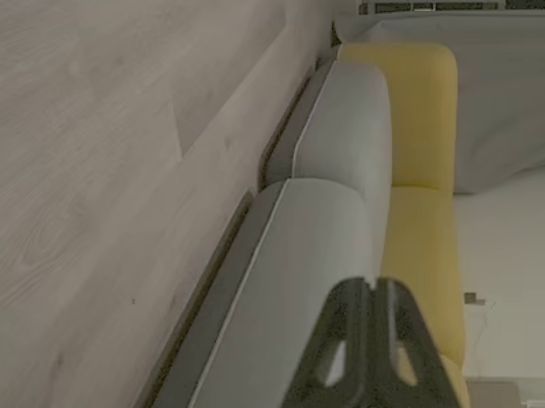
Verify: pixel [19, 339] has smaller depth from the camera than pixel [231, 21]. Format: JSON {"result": true}
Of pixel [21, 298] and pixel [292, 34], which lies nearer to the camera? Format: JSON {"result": "pixel [21, 298]"}
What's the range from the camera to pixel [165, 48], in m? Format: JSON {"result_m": 1.36}
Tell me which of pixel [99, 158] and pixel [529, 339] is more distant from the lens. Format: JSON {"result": "pixel [529, 339]"}
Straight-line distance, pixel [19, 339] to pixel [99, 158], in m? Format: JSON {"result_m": 0.32}
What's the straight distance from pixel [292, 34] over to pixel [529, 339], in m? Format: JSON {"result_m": 1.56}
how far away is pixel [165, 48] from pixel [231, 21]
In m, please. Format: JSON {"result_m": 0.50}
